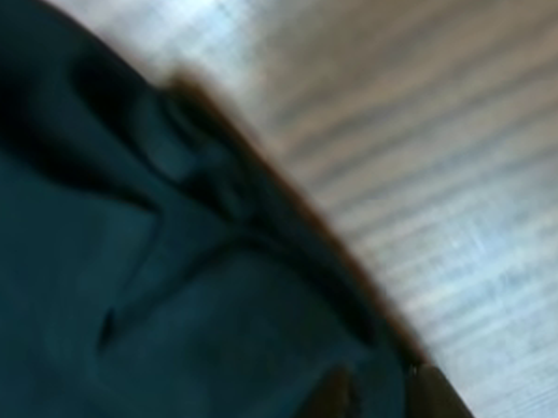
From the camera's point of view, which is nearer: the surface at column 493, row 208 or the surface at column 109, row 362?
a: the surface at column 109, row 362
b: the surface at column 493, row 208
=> b
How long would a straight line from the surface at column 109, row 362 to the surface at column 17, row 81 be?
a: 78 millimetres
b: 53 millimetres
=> a
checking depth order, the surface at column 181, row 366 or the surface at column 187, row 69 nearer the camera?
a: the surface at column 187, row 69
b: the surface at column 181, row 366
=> a
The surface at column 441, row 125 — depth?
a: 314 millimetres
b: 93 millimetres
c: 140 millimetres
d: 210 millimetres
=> c
